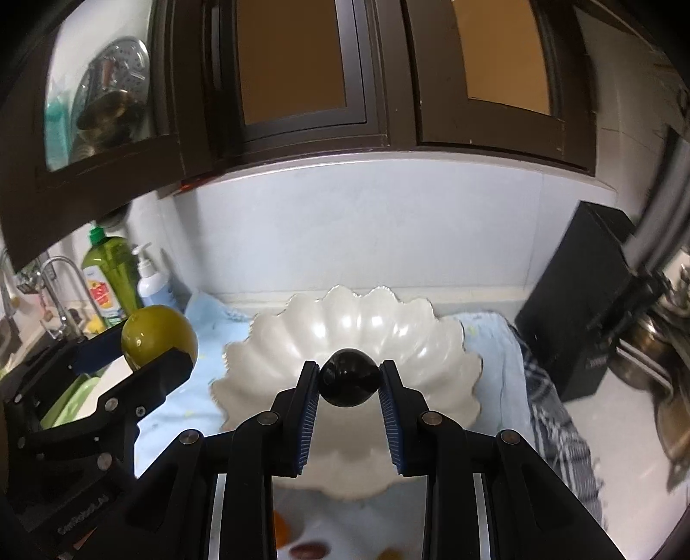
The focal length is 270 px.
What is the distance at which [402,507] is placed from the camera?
18.1 centimetres

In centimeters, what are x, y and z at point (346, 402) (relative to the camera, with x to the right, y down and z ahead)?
(-0.1, 4.7, 11.2)

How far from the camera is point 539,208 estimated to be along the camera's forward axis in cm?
29.6

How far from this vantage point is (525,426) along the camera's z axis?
0.23 metres

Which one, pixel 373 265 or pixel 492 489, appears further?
pixel 373 265

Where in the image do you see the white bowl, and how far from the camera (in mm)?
(345, 328), 372 mm

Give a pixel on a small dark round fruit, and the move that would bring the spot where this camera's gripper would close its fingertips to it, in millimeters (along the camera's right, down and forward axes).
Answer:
(348, 378), offset (-1, -1, -19)

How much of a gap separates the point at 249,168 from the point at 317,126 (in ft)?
0.49

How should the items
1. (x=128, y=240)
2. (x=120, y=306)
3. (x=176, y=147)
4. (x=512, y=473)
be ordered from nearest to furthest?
(x=512, y=473) → (x=176, y=147) → (x=120, y=306) → (x=128, y=240)

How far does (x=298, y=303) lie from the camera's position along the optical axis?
0.37 meters

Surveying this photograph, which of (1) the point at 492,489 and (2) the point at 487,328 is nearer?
(1) the point at 492,489

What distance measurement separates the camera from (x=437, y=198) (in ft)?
1.03

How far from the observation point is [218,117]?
0.38m

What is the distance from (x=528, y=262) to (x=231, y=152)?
557mm

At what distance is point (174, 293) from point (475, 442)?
20.87 inches

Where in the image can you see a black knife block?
(578, 310)

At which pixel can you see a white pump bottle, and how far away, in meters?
(151, 280), 0.353 meters

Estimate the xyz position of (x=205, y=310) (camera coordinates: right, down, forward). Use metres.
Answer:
(-0.249, 0.024, 0.415)

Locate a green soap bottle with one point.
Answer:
[108, 276]

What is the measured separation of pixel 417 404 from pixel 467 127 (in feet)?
1.27

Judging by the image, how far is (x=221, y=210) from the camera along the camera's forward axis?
34.2cm

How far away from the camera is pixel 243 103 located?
14.82 inches

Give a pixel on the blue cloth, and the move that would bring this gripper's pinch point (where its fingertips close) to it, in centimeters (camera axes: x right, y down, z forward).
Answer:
[207,315], offset (-24.9, -0.4, 29.1)
